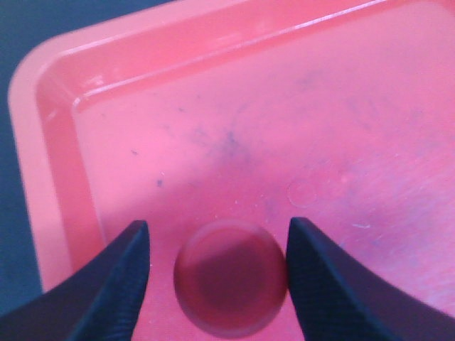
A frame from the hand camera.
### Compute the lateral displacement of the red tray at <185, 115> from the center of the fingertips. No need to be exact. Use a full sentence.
The sideways correction needed to align the end effector with the red tray at <185, 115> is 2cm to the left.

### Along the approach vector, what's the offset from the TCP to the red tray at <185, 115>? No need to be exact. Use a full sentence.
Moving straight along its axis, the tool tip reaches the level of the red tray at <185, 115> after 12cm.

